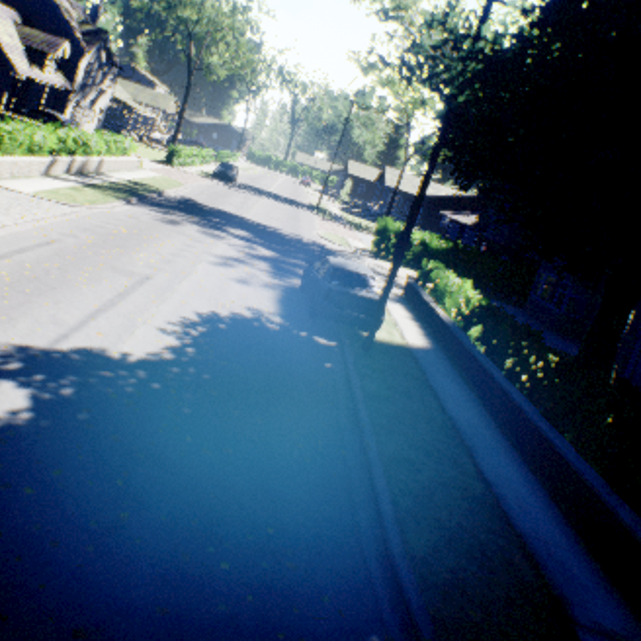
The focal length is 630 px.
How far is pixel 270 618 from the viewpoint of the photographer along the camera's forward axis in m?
6.36

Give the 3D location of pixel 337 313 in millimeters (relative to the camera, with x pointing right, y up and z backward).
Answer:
(423, 276, -16945)

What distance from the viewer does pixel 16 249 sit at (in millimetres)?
13917

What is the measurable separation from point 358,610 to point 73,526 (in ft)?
9.68

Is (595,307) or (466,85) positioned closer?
(466,85)

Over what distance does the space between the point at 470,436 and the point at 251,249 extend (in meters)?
14.3

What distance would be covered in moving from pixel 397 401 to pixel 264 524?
237 inches

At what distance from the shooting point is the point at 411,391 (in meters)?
14.3

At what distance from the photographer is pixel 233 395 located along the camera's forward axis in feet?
35.5

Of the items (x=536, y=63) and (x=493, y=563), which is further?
(x=536, y=63)

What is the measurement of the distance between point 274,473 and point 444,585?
8.00 feet

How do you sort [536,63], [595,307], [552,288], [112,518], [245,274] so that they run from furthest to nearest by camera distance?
1. [552,288]
2. [595,307]
3. [245,274]
4. [536,63]
5. [112,518]

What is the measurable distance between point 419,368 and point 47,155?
18.3 m

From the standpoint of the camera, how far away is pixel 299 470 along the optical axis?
30.5 ft

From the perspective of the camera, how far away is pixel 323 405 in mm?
11940

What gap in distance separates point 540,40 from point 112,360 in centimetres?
1009

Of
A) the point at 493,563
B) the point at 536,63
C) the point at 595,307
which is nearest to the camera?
the point at 493,563

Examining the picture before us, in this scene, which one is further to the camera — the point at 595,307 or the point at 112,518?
the point at 595,307

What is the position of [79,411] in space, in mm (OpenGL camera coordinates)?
(-3196, -1153, -8431)

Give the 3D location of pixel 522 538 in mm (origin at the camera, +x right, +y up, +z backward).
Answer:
(2775, -2904, -9690)

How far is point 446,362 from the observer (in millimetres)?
18054

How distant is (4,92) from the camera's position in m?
38.8

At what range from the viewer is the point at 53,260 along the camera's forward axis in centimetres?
1412
